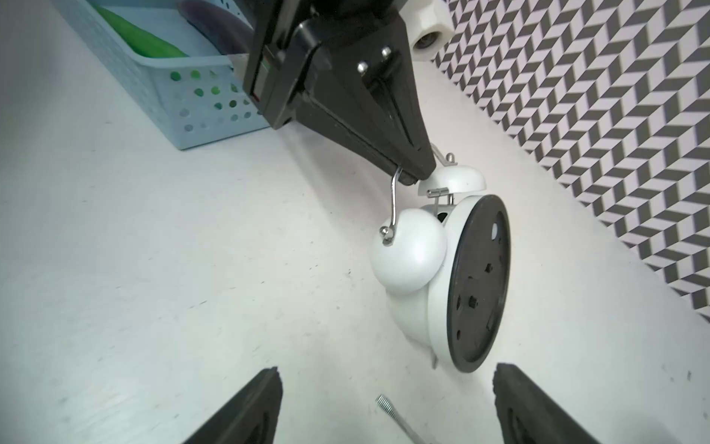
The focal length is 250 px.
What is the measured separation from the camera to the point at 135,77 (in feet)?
0.722

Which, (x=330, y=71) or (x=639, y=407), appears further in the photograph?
(x=639, y=407)

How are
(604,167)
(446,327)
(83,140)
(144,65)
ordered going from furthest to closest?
(604,167)
(83,140)
(144,65)
(446,327)

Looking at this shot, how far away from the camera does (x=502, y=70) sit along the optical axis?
0.535 metres

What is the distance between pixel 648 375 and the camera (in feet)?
0.902

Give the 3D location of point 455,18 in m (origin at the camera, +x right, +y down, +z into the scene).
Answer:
(0.237, -0.443, 0.589)

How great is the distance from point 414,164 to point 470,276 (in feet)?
0.231

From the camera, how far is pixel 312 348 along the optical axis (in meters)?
0.185

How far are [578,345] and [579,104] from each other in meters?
0.407

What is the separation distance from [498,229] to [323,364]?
0.501ft

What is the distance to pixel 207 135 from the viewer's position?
255 mm

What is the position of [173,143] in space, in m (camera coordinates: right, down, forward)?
(-0.174, -0.070, 0.247)

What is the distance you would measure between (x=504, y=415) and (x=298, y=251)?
184 millimetres

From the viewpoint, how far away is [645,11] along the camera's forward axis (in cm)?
37.0

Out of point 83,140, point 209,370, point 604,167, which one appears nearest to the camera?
point 209,370

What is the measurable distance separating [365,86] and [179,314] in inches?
7.19

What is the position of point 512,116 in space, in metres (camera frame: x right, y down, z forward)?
(0.340, -0.213, 0.538)

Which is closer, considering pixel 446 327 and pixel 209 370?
pixel 446 327

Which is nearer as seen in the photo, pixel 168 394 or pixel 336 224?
pixel 168 394

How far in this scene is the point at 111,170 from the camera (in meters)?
0.219

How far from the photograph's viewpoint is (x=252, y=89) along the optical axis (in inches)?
5.76

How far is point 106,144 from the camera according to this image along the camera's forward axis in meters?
0.231

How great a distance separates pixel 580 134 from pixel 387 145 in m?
0.527
